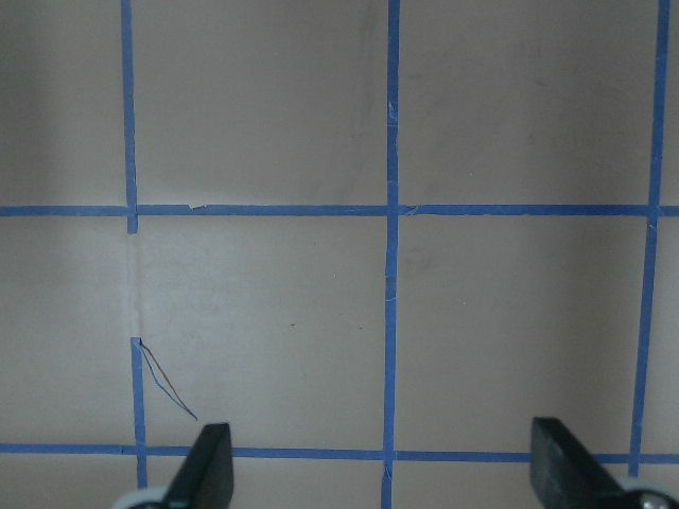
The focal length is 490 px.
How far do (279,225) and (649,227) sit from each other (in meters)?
0.342

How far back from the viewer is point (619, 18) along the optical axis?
1.421ft

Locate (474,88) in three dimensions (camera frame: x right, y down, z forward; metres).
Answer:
(0.120, -0.150, 0.444)

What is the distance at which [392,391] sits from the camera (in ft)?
1.568

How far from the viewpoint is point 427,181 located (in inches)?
17.90

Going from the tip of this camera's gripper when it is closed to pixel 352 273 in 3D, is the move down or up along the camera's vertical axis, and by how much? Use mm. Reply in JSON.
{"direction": "up", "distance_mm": 40}

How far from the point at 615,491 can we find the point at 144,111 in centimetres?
46.2

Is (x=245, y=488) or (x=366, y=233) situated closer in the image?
(x=366, y=233)

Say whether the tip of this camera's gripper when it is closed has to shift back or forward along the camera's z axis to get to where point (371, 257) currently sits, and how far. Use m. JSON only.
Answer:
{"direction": "forward", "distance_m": 0.304}

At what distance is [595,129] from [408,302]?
230mm

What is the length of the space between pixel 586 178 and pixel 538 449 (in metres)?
0.373

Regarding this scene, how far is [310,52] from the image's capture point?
1.460ft

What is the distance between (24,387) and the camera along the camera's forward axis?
49.0 cm

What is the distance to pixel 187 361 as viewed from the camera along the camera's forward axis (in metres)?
0.481

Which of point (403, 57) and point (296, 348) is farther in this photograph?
point (296, 348)

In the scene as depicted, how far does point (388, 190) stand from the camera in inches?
17.98

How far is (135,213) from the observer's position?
46.7 centimetres

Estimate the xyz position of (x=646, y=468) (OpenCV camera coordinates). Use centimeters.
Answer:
(29.7, 20.8, 47.8)

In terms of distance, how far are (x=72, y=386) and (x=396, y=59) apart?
0.442 m

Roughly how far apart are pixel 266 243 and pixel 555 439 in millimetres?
364

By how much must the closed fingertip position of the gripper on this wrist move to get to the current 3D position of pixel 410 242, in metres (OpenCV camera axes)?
(0.052, -0.069, 0.301)

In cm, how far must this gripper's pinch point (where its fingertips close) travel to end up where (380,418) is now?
33.8

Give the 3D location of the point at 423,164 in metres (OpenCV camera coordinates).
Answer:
(0.075, -0.082, 0.453)

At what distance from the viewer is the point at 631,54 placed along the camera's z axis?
0.436 meters

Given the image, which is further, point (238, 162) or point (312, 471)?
point (312, 471)
